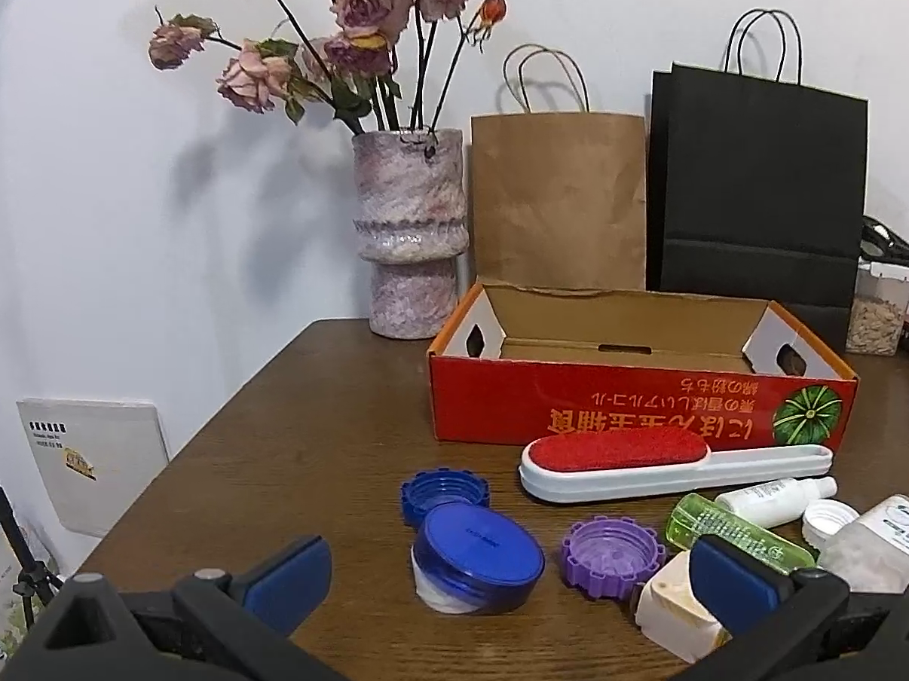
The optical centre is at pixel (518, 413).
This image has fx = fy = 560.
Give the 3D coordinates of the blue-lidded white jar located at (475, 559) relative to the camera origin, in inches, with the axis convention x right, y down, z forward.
(-0.7, 3.0, 10.3)
